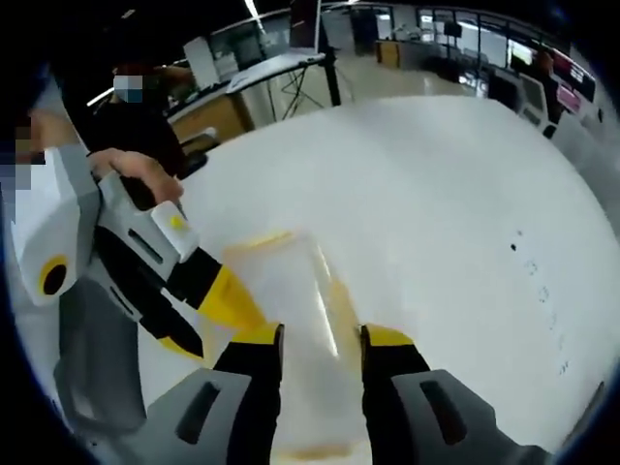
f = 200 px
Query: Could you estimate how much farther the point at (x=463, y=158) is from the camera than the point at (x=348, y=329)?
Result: By about 10.0 cm.
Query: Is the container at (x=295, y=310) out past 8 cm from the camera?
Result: yes
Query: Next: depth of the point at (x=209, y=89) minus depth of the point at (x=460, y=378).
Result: The point at (x=209, y=89) is farther by 127.8 cm.
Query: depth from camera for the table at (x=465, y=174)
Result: Roughly 26.2 cm from the viewpoint.
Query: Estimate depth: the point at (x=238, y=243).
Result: Estimated at 27.0 cm.
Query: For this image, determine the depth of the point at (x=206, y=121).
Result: 143.3 cm from the camera.
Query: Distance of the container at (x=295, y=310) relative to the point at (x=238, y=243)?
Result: Best guess: 12.8 cm.
